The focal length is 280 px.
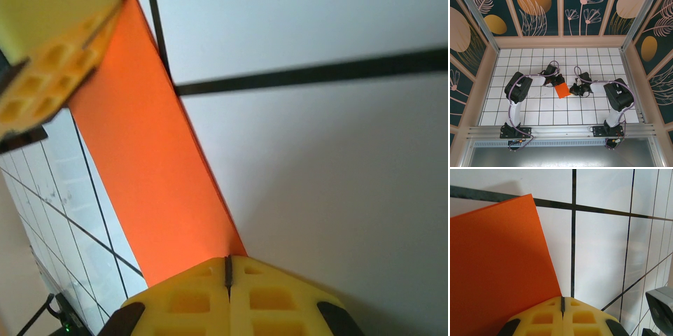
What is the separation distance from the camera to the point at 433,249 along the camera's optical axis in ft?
0.17

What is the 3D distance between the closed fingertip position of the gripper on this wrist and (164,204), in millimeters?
39

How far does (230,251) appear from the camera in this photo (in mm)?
94

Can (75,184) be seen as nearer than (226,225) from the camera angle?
No

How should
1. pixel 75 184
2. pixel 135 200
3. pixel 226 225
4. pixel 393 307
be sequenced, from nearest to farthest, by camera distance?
pixel 393 307 → pixel 226 225 → pixel 135 200 → pixel 75 184

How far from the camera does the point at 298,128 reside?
2.45 inches

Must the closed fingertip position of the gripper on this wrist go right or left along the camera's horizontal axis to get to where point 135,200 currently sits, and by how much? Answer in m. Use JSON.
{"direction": "left", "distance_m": 0.044}

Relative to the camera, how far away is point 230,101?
74 millimetres

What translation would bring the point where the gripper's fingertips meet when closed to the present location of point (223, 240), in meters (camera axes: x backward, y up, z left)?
(-0.001, 0.010, 0.002)

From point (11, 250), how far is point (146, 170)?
2.214 feet

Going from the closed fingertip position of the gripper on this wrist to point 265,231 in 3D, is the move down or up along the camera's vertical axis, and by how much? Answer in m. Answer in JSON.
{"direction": "up", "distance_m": 0.017}

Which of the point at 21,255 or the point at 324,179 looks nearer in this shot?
the point at 324,179

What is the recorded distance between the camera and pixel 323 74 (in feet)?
0.18

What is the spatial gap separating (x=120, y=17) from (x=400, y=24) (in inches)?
3.34

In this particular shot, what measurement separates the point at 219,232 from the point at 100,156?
0.08 meters

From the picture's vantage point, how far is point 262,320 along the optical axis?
2.29 inches

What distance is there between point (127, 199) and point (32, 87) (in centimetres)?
6.9

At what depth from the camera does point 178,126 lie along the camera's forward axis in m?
0.09

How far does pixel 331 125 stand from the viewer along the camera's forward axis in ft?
0.19

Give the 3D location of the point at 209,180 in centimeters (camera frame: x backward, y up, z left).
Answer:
(-8.9, -0.3, 0.5)

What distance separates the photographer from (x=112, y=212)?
0.17 meters

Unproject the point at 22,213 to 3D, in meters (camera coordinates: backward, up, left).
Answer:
(-0.532, -0.083, 0.392)

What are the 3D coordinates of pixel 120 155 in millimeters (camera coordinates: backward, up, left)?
(-127, 7, 47)

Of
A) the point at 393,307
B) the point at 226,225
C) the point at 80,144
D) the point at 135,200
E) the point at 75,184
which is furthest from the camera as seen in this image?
the point at 75,184

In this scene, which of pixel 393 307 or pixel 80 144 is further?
pixel 80 144

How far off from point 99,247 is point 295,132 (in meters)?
0.20

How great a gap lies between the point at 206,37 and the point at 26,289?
31.40 inches
